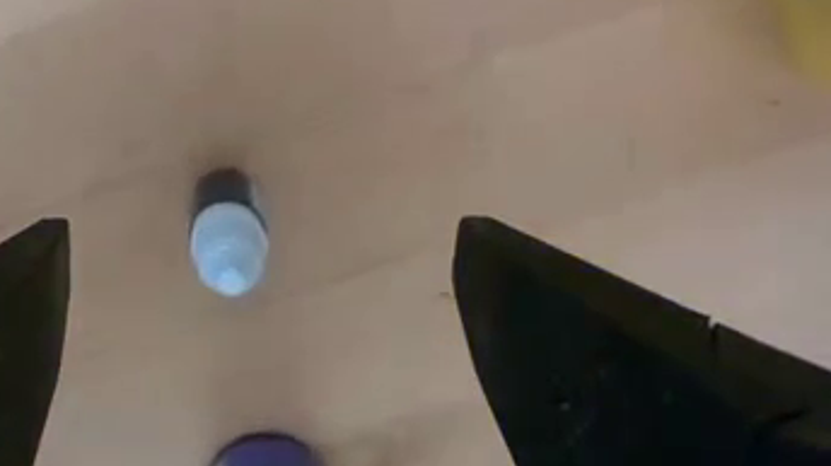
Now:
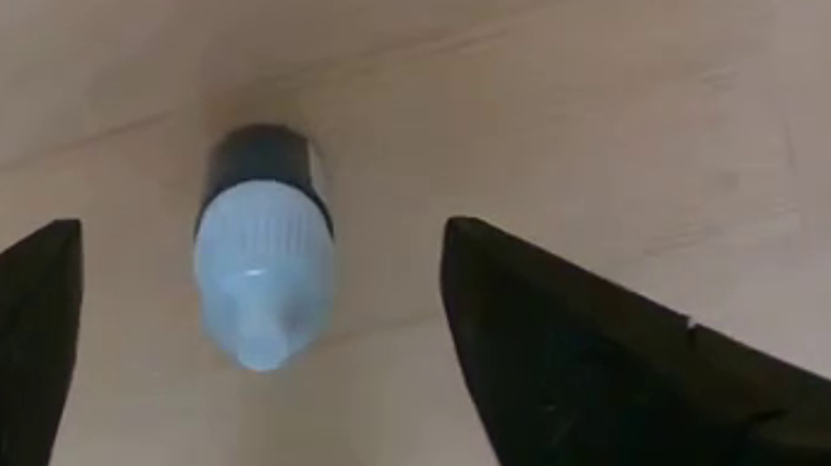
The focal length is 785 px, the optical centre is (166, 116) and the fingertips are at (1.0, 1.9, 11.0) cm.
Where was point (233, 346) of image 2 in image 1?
[215, 285]
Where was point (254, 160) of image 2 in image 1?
[220, 190]
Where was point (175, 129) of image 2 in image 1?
[172, 173]
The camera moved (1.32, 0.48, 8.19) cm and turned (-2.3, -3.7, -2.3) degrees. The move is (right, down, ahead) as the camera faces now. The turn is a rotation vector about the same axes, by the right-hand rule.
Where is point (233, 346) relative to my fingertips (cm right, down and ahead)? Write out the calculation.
Same point in image 1: (215, 285)
Lens distortion: small
With the camera's turn undone = (215, 285) rotated by (2.3, 3.7, 2.3) degrees = (259, 256)
Shift in y = 256 - 346 = -90 px
Pixels from centre = 256 - 116 = 140 px
Depth = (focal length * move down - pixels from centre * move ahead) / shift = (785 * 0.48 - 140 * 8.19) / (-90) = (376.8 - 1146.6) / (-90) = -769.8 / (-90) = 8.6 cm
Right of the camera = (x - centre x) * depth / focal length = (233 - 166) * 8.6 / 785 = 0.7 cm
Down from the camera = (y - centre y) * depth / focal length = (346 - 116) * 8.6 / 785 = 2.5 cm
From the fingertips = (right, down, depth) - fingertips = (0.7, 2.5, 8.6) - (1.0, 1.9, 11.0) = (-0.3, 0.6, -2.4) cm
If I closed now, would that point be between the fingertips? yes
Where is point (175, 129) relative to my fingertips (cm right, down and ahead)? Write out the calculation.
Same point in image 1: (172, 173)
Lens distortion: small
With the camera's turn undone = (172, 173) rotated by (2.3, 3.7, 2.3) degrees = (221, 143)
Shift in x = 221 - 175 = 46 px
Pixels from centre = 221 - 166 = 55 px
Depth = (focal length * move right - pixels from centre * move ahead) / shift = (785 * 1.32 - 55 * 8.19) / 46 = (1036.2 - 450.45) / 46 = 585.75 / 46 = 12.7 cm
Right of the camera = (x - centre x) * depth / focal length = (175 - 166) * 12.7 / 785 = 0.1 cm
Down from the camera = (y - centre y) * depth / focal length = (129 - 116) * 12.7 / 785 = 0.2 cm
From the fingertips = (right, down, depth) - fingertips = (0.1, 0.2, 12.7) - (1.0, 1.9, 11.0) = (-0.9, -1.7, 1.7) cm
If I closed now, would that point be between the fingertips? no
